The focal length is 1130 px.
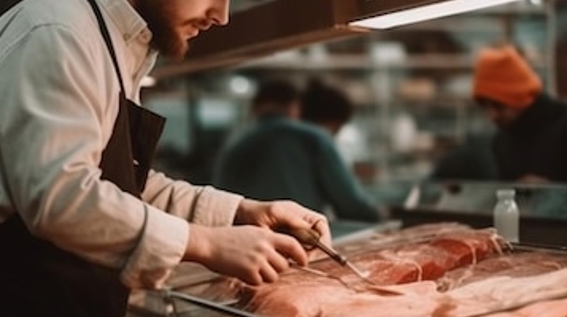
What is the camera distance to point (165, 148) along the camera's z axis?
36.8 ft

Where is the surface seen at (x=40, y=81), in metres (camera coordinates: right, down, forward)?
(-0.49, -0.16, 2.27)

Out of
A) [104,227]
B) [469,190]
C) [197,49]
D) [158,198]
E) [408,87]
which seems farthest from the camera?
[408,87]

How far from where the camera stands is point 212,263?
2.38 metres

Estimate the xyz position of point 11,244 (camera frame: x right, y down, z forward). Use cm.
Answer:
(-58, 18, 240)

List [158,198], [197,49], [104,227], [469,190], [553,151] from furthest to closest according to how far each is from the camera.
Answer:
1. [553,151]
2. [469,190]
3. [197,49]
4. [158,198]
5. [104,227]

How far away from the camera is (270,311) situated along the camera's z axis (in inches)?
103

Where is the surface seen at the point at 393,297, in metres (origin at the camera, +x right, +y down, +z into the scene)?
(0.25, 0.32, 2.63)

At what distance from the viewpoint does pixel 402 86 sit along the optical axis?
11.0 metres

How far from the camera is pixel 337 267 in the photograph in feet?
9.81

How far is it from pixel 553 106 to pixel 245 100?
19.8ft

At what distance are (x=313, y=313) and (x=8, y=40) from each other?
894 mm

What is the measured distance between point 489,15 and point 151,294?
8.31 m

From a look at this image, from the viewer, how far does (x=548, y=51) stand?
924cm

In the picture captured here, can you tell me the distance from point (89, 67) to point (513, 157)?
411 centimetres

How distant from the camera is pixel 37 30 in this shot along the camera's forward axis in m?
2.32

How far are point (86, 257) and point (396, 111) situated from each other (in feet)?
29.6

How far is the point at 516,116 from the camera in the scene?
5.99 meters

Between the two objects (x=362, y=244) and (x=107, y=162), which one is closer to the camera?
(x=107, y=162)

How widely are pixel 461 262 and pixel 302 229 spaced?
47 cm

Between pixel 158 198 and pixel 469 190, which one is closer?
pixel 158 198

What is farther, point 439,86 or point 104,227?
point 439,86

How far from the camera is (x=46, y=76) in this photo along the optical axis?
7.45 feet
